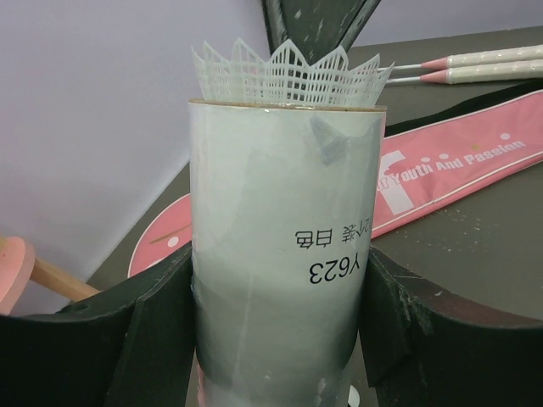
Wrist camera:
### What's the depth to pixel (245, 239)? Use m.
It's 0.085 meters away.

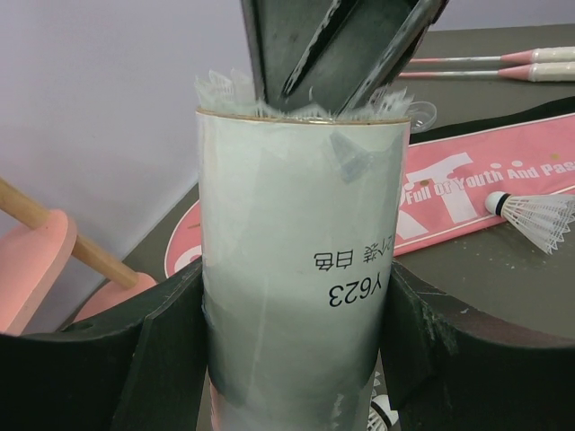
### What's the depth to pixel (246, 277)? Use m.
It's 0.088 meters away.

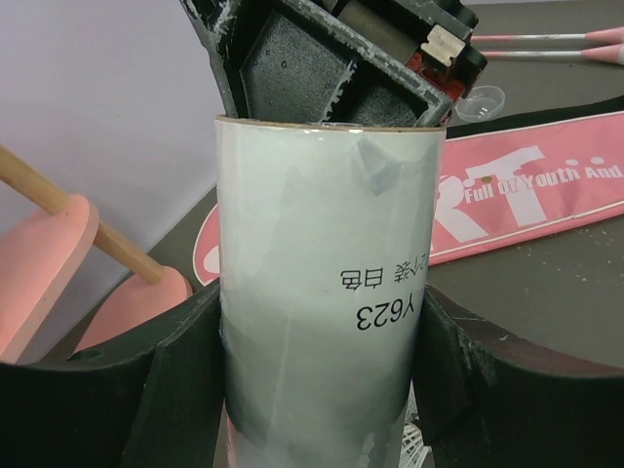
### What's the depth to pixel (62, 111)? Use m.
It's 0.546 meters away.

